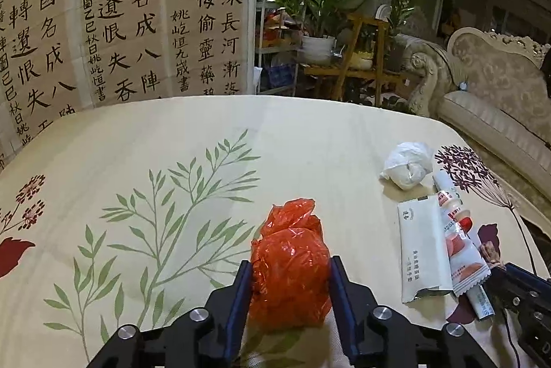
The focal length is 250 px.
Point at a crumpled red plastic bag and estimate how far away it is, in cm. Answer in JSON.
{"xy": [290, 281], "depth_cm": 10.6}
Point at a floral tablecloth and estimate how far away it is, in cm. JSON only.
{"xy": [132, 159], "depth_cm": 22.4}
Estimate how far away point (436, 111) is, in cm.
127.7
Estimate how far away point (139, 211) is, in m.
0.18
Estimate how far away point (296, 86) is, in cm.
138.6
